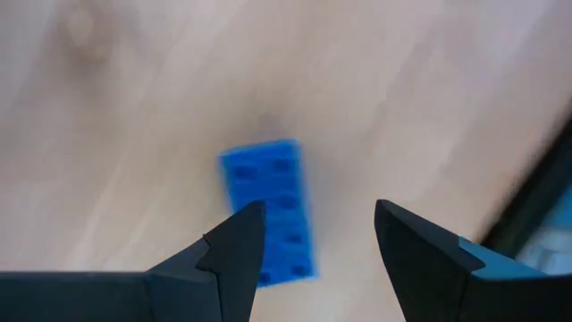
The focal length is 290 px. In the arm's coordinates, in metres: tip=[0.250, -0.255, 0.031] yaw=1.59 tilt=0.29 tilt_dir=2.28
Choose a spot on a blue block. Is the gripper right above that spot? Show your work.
Blue block: at (261, 165)
Spot straight below the gripper: (304, 202)
Offset right in the picture ≈ -0.018 m
Offset up in the picture ≈ 0.016 m
Picture right, in the arm's axes = (cos(yaw), sin(yaw)) = (cos(1.59), sin(1.59)) = (-0.019, 1.000)
Picture up, in the arm's axes = (-sin(yaw), cos(yaw)) = (-1.000, -0.019)
Move = offset right × picture right + offset up × picture up = -0.018 × (-0.019, 1.000) + 0.016 × (-1.000, -0.019) = (-0.016, -0.018) m
Goal = tip + move = (0.250, -0.255) + (-0.016, -0.018) = (0.234, -0.273) m
Length of the move = √((-0.016)² + (-0.018)²) = 0.024 m
Lined up (within 0.02 m)? 0.024 ≥ 0.02, so no
